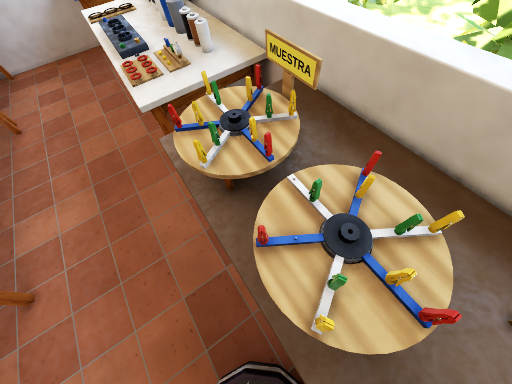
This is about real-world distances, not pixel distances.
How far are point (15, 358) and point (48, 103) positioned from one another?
2448 mm

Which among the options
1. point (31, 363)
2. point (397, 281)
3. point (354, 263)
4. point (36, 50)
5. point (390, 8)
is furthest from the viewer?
point (390, 8)

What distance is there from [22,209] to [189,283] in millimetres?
1503

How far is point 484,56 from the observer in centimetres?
50.0

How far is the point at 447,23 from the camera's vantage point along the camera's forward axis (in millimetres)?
2791

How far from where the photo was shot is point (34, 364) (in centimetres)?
108.2

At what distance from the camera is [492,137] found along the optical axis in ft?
1.630

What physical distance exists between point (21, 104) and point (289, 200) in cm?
344.2

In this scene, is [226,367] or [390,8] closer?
[226,367]

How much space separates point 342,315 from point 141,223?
1.457 meters

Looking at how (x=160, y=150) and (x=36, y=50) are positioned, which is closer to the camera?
(x=160, y=150)

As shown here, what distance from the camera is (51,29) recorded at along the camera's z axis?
8.541 ft

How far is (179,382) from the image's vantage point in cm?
100.2

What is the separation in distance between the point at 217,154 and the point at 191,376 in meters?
1.116

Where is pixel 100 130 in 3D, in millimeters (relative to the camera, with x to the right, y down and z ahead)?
(-1501, -594, 2004)

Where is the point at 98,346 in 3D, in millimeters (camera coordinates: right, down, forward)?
(-836, 820, 1102)

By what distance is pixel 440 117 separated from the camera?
22.23 inches

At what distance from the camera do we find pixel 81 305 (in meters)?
1.212

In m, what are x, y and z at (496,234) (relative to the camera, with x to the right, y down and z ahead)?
(0.600, 0.106, 0.518)

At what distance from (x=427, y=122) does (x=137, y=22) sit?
1.683m

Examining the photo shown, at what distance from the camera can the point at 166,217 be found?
4.812ft

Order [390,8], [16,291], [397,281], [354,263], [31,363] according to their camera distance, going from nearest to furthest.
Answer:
[397,281], [354,263], [31,363], [16,291], [390,8]
